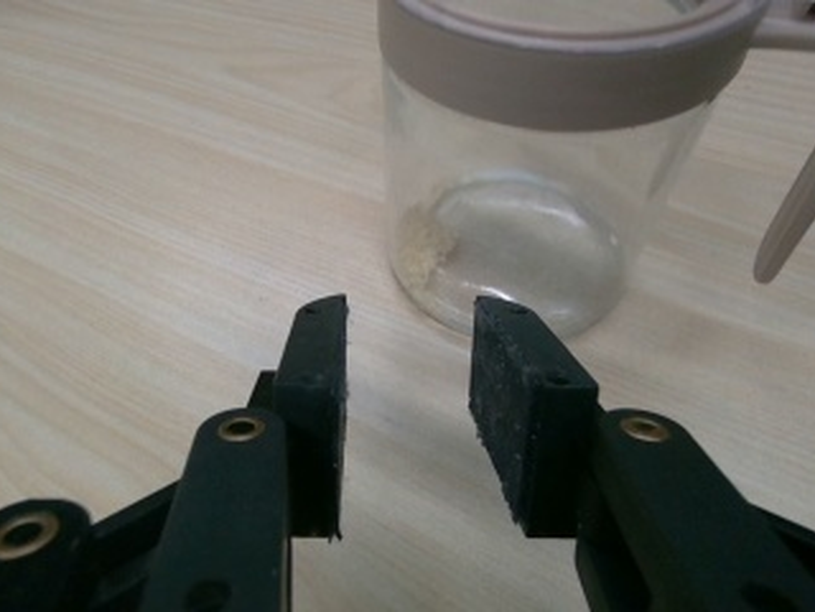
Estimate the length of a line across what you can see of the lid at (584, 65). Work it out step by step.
Actual size ≈ 6.9 cm
Edge pixels: (388, 65), (739, 65)
Apparent size = 739 − 388 = 351 px
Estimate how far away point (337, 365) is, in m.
0.077
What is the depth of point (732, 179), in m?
0.208
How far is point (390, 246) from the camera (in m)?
0.181
